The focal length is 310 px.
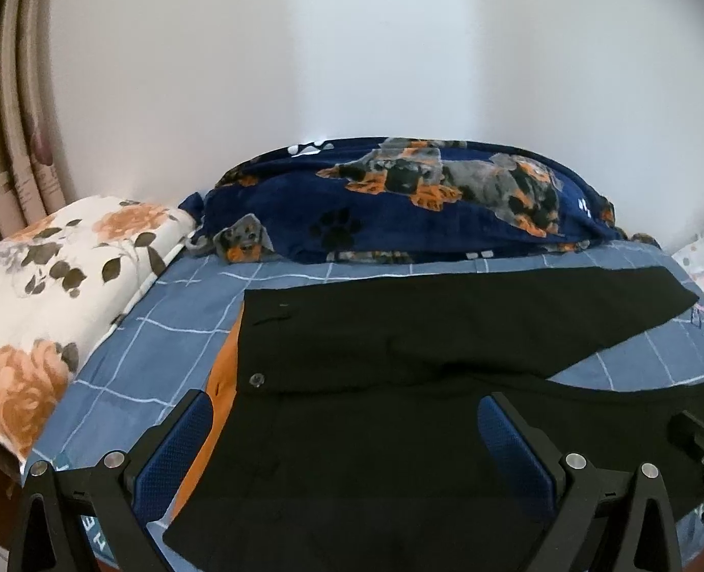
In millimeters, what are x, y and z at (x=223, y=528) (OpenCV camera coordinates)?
(-101, 190, 176)

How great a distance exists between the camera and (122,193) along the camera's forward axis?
65.9 cm

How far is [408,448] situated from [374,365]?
0.092m

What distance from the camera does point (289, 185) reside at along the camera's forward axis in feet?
1.701

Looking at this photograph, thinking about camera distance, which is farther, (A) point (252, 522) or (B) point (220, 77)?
(B) point (220, 77)

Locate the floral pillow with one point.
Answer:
(37,302)

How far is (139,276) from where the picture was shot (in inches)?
18.69

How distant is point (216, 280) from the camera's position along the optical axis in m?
0.487

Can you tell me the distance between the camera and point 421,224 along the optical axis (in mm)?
470

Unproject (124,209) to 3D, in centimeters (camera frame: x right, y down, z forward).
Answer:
(-52.9, -18.6, 57.6)

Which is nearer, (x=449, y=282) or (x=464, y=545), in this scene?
(x=464, y=545)

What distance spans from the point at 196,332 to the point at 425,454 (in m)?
0.325

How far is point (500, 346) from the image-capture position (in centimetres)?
31.6

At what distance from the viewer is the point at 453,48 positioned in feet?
1.514

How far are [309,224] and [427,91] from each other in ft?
1.189

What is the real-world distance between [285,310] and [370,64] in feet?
1.618

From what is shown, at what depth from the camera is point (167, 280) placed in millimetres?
507

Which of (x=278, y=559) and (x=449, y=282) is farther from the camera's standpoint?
(x=449, y=282)
